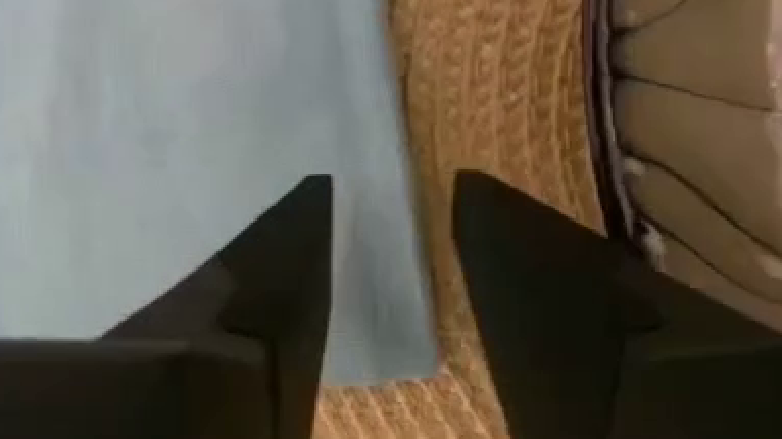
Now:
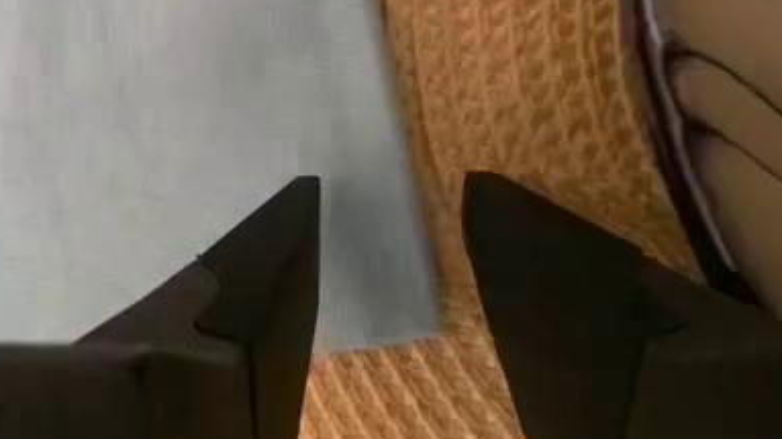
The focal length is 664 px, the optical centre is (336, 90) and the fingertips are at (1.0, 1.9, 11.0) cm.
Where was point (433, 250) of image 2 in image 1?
[433, 289]
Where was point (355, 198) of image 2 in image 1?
[365, 244]
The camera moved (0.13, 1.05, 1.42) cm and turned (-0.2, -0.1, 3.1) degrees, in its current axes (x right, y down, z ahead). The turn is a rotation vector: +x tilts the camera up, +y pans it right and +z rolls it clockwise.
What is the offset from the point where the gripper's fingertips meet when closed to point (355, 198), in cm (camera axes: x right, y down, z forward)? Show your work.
Match in image 1: (365, 244)
Lens distortion: small
With the camera's turn undone = (365, 244) rotated by (0.2, 0.1, -3.1) degrees = (374, 240)
Parallax in y = 240 - 198 = 42 px
Pixels from centre = 240 - 90 = 150 px
Depth = (focal length × move down - pixels from centre × move ahead) / parallax = (664 × 1.05 - 150 × 1.42) / 42 = (697.2 - 213) / 42 = 484.2 / 42 = 11.5 cm
Right of the camera = (x - centre x) × depth / focal length = (355 - 336) × 11.5 / 664 = 0.3 cm
Down from the camera = (y - centre y) × depth / focal length = (198 - 90) × 11.5 / 664 = 1.9 cm
From the fingertips = (right, down, depth) - fingertips = (0.3, 1.9, 11.5) - (1.0, 1.9, 11.0) = (-0.7, 0.0, 0.5) cm
If I closed now, would that point be between the fingertips? maybe
